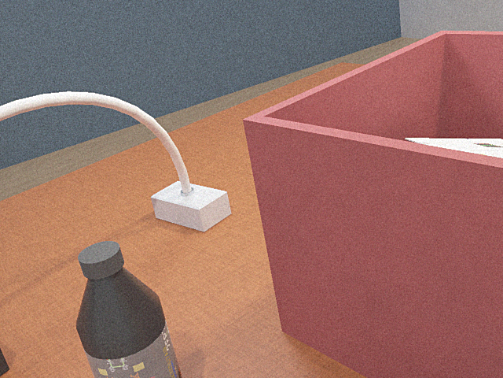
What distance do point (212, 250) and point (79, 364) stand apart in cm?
22.3

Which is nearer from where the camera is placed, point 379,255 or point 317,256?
point 379,255

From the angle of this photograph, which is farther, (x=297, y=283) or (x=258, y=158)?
(x=297, y=283)

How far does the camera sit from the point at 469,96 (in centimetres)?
64.3

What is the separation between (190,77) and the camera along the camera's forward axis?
13.681ft

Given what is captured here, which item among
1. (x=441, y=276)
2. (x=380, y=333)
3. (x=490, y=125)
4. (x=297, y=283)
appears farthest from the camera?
(x=490, y=125)

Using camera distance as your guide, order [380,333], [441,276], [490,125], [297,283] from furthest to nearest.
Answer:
[490,125] > [297,283] > [380,333] > [441,276]

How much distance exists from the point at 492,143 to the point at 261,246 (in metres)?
0.307

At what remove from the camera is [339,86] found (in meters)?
0.537

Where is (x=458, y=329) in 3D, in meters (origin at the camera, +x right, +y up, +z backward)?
(0.141, -0.095, -0.397)

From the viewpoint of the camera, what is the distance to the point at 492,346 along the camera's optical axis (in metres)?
0.381

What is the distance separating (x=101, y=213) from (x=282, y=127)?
0.526m

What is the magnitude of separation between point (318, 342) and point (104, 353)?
0.205 meters

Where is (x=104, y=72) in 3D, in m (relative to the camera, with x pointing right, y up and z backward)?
(-0.965, 0.763, -3.844)

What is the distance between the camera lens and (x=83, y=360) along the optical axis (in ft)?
1.921

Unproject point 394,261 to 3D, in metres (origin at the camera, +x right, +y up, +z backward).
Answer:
(0.102, -0.051, -0.416)

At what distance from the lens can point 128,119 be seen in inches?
158.13

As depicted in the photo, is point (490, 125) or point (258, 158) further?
point (490, 125)

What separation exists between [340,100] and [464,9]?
437.9 cm

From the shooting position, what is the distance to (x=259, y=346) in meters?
0.558

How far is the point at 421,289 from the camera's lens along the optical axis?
40.8cm

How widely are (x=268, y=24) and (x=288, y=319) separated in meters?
4.057

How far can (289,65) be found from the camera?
4.578 m
